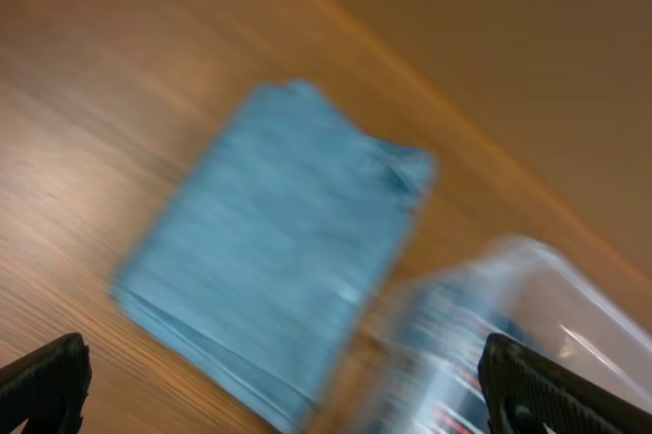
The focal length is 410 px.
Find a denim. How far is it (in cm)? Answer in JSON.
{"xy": [255, 270], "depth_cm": 29.0}
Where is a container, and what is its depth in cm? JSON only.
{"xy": [518, 292], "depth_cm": 29.2}
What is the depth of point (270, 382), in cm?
28.1
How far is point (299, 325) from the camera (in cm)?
29.5
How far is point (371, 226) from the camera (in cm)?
32.6
